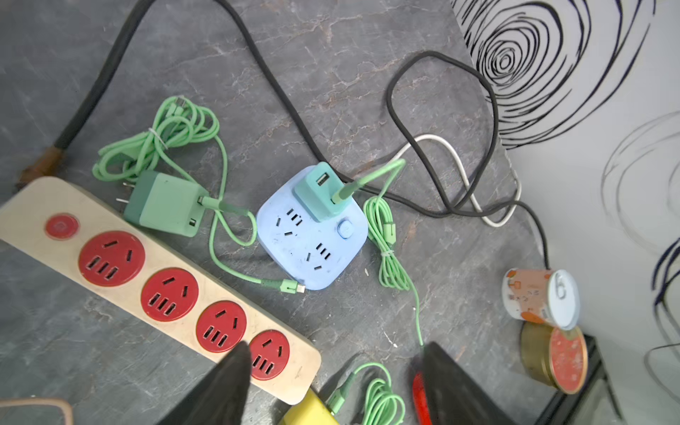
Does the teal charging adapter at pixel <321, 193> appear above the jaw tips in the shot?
yes

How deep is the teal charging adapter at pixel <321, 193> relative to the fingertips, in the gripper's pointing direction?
4.5 inches

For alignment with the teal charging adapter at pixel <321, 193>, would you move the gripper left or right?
left

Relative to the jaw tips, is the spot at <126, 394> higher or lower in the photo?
lower

